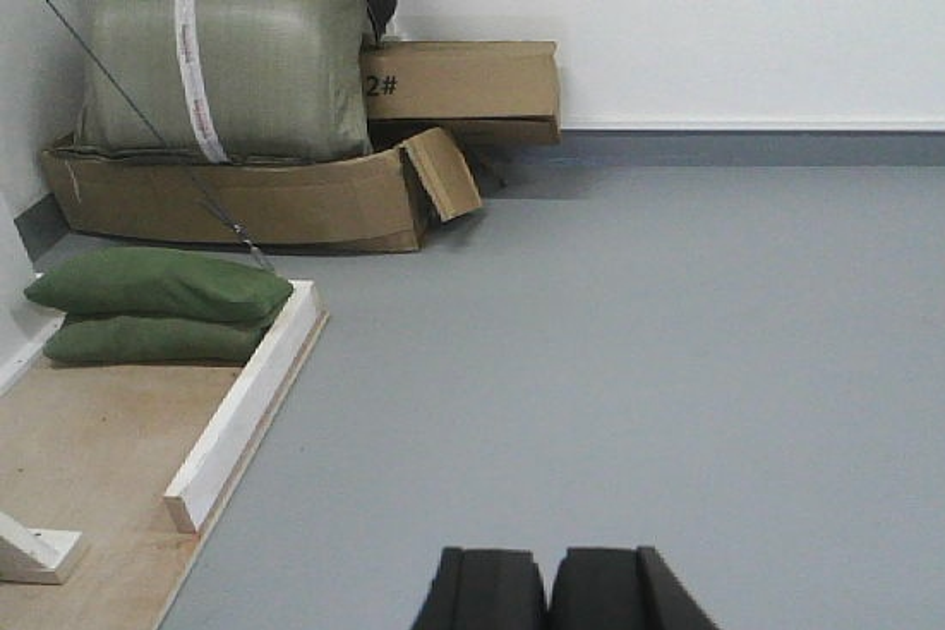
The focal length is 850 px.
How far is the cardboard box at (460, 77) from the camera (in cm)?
228.7
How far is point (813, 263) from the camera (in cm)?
204.7
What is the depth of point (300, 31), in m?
1.904
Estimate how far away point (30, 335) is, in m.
1.794
